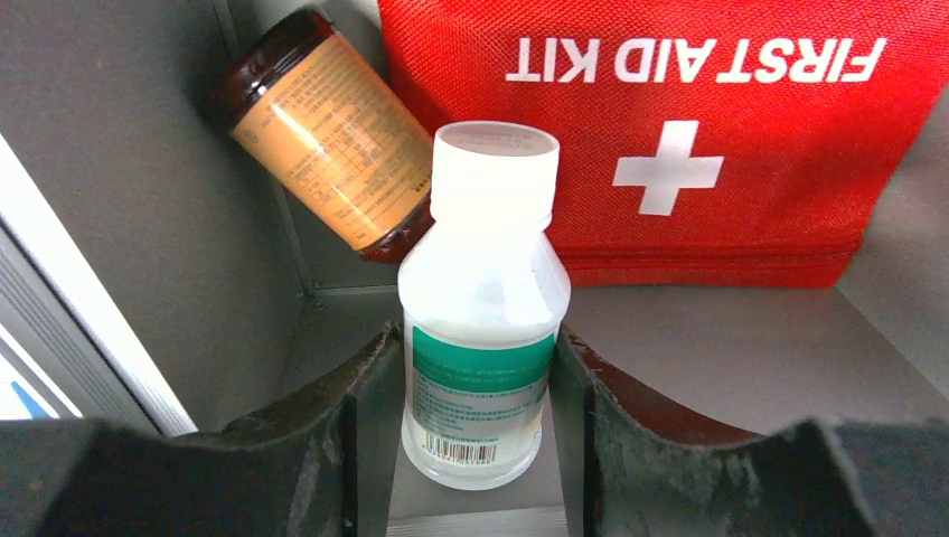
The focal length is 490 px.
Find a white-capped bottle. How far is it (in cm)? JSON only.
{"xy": [482, 274], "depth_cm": 11.1}
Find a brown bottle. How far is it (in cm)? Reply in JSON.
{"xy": [304, 105], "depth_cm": 12.5}
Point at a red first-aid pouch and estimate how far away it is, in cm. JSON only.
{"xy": [733, 111], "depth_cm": 15.4}
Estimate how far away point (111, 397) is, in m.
0.094
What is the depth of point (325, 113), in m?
0.127
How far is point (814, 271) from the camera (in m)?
0.208
